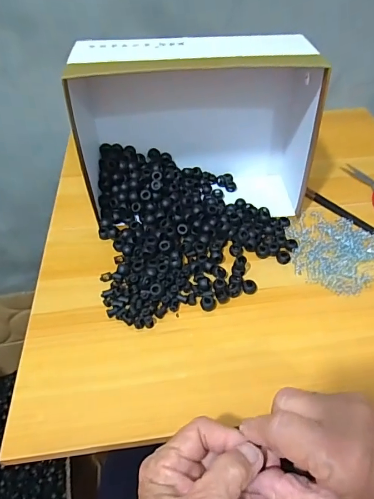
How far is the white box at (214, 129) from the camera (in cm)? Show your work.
Opposite edges: (64, 97), (326, 97)
True size ≈ 36.0 cm
Size in the image = 326 - 64 = 262 px
Focal length ≈ 390 px
Distance = focal length * true size / size in the image = 390 * 36.0 / 262 = 53.6 cm
